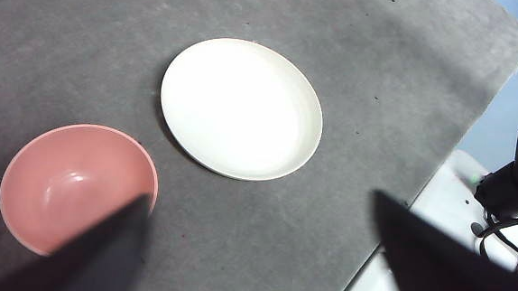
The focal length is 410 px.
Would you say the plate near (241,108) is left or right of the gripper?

Relative to the end effector, the plate near (241,108) falls on the left.

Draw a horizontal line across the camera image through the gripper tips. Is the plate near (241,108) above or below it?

In the camera image, the plate near (241,108) is above the gripper tips.

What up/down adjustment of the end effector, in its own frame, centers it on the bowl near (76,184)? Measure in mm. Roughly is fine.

The up/down offset of the bowl near (76,184) from the tool axis, in the end effector's frame, is 140 millimetres down.

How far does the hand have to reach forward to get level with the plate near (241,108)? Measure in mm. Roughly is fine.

The forward offset of the plate near (241,108) from the gripper's fingertips along the gripper's pointing direction is 372 millimetres.

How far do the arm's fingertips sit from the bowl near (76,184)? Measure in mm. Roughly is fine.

Distance from the fingertips to the bowl near (76,184): 331 millimetres.

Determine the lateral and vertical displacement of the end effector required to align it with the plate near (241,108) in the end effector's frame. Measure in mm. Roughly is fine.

To line the gripper up with the plate near (241,108) in its own frame, it should move 28 millimetres to the left and 113 millimetres down.

